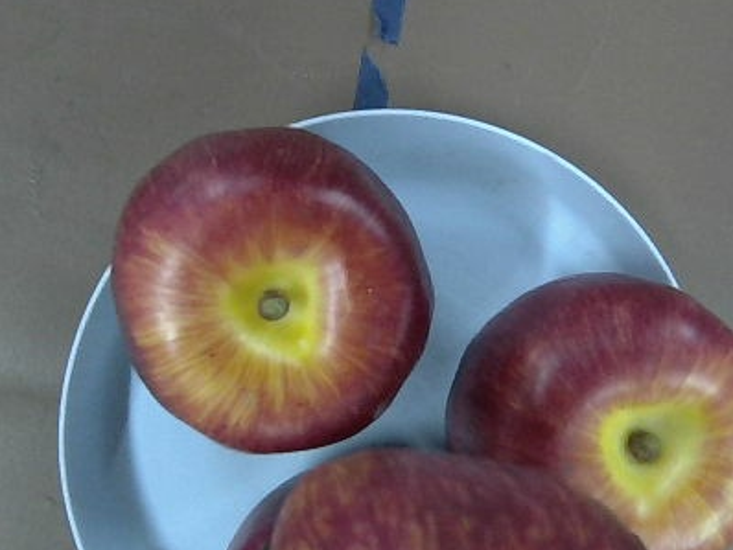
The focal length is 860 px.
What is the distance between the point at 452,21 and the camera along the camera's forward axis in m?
0.256

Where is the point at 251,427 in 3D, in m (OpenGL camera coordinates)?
(-0.025, -0.033, -0.187)

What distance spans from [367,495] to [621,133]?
0.165 meters

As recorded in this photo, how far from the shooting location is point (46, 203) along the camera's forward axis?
9.94 inches

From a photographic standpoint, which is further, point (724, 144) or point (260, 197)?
point (724, 144)

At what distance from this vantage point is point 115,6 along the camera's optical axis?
0.251m

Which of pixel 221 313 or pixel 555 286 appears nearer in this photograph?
pixel 221 313

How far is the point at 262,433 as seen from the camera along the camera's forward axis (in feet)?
0.618

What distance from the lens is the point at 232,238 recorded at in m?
0.183

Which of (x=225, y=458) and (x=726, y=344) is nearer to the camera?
(x=726, y=344)

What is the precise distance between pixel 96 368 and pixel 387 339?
0.315ft

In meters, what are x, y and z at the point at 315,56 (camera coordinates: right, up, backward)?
(-0.015, 0.065, -0.254)

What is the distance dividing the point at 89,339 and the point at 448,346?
4.01 inches

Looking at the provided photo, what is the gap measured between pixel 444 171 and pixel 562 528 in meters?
0.133

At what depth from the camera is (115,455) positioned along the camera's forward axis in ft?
0.814

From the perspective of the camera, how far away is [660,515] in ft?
0.624

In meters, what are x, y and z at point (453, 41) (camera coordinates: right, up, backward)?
(0.026, 0.070, -0.256)

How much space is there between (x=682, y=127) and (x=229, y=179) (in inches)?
5.87

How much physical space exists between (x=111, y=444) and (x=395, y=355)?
10.2 centimetres

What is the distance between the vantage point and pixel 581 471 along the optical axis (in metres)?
0.190

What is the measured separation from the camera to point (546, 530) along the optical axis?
129 mm

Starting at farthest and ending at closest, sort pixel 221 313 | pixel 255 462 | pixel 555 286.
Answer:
pixel 255 462, pixel 555 286, pixel 221 313

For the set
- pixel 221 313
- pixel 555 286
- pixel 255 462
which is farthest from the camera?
pixel 255 462
